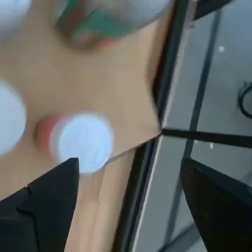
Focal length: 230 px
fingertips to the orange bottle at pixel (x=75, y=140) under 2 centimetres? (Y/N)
N

